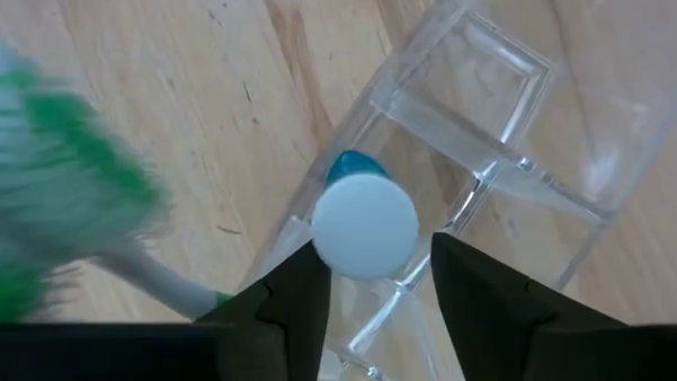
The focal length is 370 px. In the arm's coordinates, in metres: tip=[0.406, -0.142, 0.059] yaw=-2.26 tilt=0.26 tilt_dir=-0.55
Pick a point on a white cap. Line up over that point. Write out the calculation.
White cap: pixel (363, 216)
Going straight down, the gripper lands at: (379, 245)
Error right in the picture ≈ -0.006 m
Error up in the picture ≈ 0.015 m
Picture right, in the arm's axes = (cos(yaw), sin(yaw)) = (cos(-2.26), sin(-2.26)) = (-0.636, -0.772)
Picture up, in the arm's axes = (-sin(yaw), cos(yaw)) = (0.772, -0.636)
Move = error right × picture right + error up × picture up = -0.006 × (-0.636, -0.772) + 0.015 × (0.772, -0.636) = (0.015, -0.005) m
Target = tip + move = (0.406, -0.142) + (0.015, -0.005) = (0.421, -0.147) m
Distance to move = √(0.015² + (-0.005)²) = 0.016 m
Lined up to begin with (within 0.02 m)? 0.016 < 0.02, so yes
